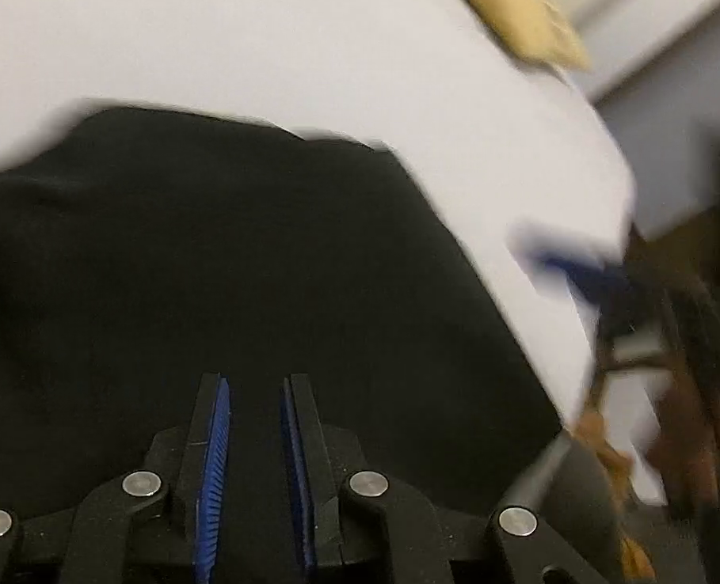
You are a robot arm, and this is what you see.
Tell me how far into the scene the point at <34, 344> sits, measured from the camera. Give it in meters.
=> 0.145m
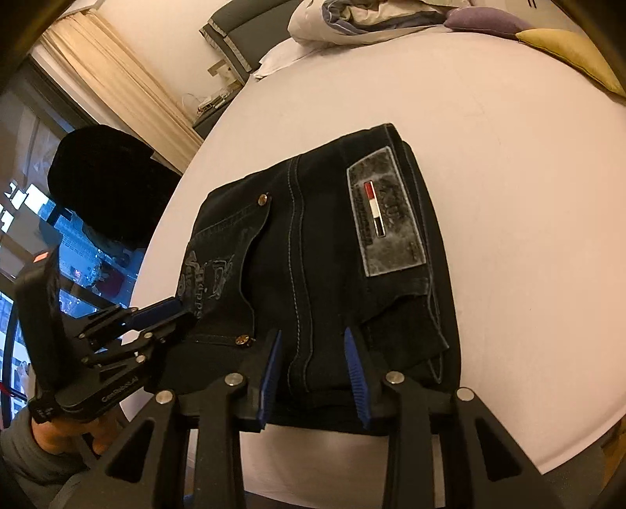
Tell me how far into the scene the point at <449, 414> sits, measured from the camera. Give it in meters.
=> 0.061m
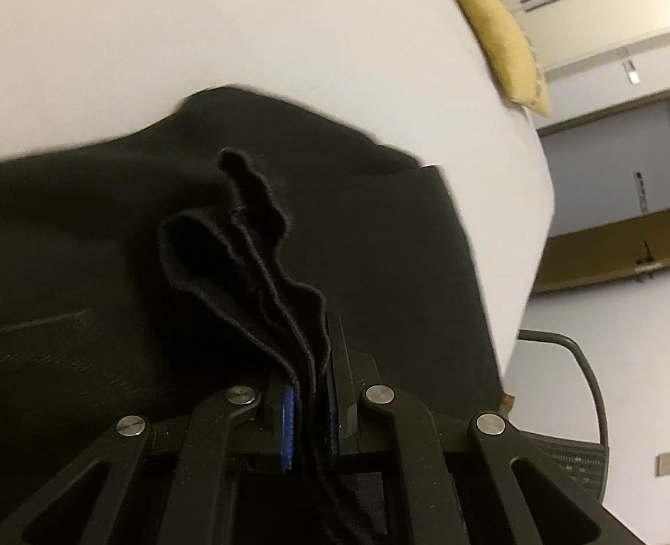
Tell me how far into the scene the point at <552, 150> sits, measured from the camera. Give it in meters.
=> 2.298m
